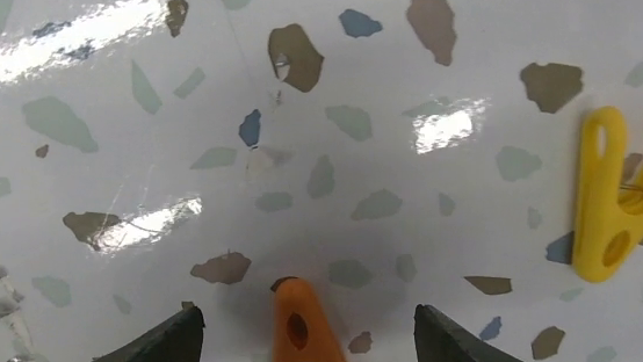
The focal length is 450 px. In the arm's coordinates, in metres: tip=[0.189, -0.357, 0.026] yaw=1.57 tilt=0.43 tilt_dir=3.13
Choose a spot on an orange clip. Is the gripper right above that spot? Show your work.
Orange clip: pixel (305, 340)
Where the gripper would land: (310, 302)
Offset right in the image ≈ -0.002 m
Offset up in the image ≈ -0.014 m
Image right, in the arm's axes = (cos(yaw), sin(yaw)) = (cos(1.57), sin(1.57)) = (0.001, 1.000)
Image up, in the arm's axes = (-sin(yaw), cos(yaw)) = (-1.000, 0.001)
Move = offset right × image right + offset up × image up = -0.002 × (0.001, 1.000) + (-0.014) × (-1.000, 0.001) = (0.014, -0.002) m
New position = tip + move = (0.189, -0.357) + (0.014, -0.002) = (0.203, -0.359) m
Distance to move = √(0.014² + (-0.002)²) = 0.014 m
Lined up (within 0.02 m)? 0.014 < 0.02, so yes
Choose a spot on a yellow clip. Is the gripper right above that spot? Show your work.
Yellow clip: pixel (614, 215)
Where the gripper would land: (310, 302)
Offset right in the image ≈ 0.095 m
Offset up in the image ≈ 0.034 m
Image right, in the arm's axes = (cos(yaw), sin(yaw)) = (cos(1.57), sin(1.57)) = (0.001, 1.000)
Image up, in the arm's axes = (-sin(yaw), cos(yaw)) = (-1.000, 0.001)
Move = offset right × image right + offset up × image up = 0.095 × (0.001, 1.000) + 0.034 × (-1.000, 0.001) = (-0.034, 0.095) m
New position = tip + move = (0.189, -0.357) + (-0.034, 0.095) = (0.155, -0.262) m
Distance to move = √((-0.034)² + 0.095²) = 0.101 m
Lined up (within 0.02 m)? 0.101 ≥ 0.02, so no
